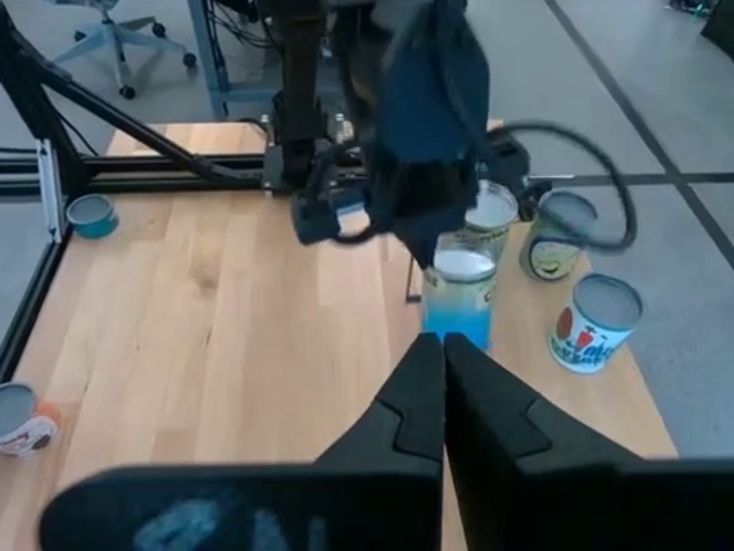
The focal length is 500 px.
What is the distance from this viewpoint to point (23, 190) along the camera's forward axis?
82.3 cm

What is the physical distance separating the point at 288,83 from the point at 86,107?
29.9cm

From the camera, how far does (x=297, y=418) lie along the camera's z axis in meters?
0.605

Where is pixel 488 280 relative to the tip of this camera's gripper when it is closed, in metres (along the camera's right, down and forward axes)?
(0.091, -0.013, 0.321)

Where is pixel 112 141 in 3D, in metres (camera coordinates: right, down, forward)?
(-0.456, -0.240, 0.907)

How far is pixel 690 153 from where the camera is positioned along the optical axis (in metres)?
2.346

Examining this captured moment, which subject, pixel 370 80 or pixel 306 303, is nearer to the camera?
pixel 370 80

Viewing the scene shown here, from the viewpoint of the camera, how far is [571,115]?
2531 millimetres

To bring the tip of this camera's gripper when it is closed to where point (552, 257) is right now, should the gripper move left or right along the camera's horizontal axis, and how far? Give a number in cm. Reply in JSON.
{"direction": "right", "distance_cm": 18.3}

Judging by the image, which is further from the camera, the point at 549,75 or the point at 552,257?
the point at 549,75

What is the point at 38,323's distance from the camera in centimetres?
68.3

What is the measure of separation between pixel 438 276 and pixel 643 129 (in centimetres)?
256.5

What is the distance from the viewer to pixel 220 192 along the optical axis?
848 mm

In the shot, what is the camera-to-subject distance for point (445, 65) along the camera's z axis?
0.244 m

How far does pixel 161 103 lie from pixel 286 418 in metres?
2.283

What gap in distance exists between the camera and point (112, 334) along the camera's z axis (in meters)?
0.674

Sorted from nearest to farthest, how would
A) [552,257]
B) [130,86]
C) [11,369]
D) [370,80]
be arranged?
[370,80] < [552,257] < [11,369] < [130,86]

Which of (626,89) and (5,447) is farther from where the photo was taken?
(626,89)

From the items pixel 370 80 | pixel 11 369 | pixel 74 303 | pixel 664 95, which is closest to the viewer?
pixel 370 80

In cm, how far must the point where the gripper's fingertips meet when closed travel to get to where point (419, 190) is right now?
22.4

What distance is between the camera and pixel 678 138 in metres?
2.426

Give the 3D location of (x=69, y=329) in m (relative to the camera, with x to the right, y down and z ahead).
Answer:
(-0.395, 0.072, 0.678)

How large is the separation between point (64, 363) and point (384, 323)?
412 millimetres

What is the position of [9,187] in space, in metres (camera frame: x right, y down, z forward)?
(-0.576, -0.142, 0.822)

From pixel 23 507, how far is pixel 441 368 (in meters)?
0.635

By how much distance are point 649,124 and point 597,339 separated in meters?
2.562

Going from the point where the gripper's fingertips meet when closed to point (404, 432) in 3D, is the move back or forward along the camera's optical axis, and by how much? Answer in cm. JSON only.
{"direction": "back", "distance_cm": 4.6}
